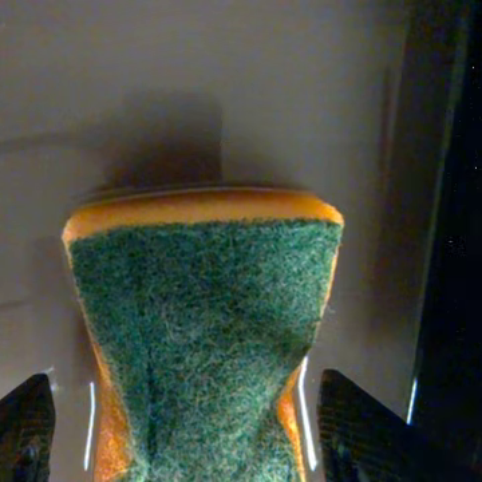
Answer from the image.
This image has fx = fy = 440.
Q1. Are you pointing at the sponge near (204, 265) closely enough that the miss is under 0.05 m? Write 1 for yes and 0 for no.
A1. 1

